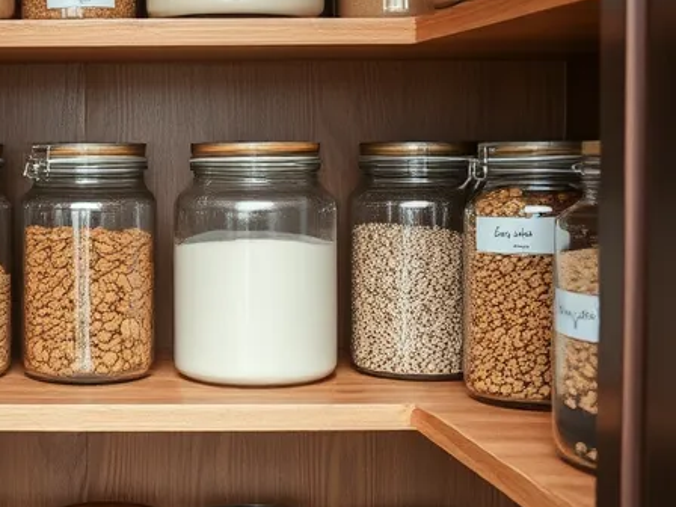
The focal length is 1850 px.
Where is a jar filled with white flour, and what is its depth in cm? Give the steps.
Pixel: (255, 266)
Opposite edges: (255, 145), (255, 382)
Size in pixels = 382 - 145 = 237 px
Real size ≈ 17.2 cm
Distance from the camera = focal length * real size / size in pixels = 1850 * 17.2 / 237 = 134.3 cm
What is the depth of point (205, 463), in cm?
151.5
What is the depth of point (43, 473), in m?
1.520
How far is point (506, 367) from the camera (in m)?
1.270
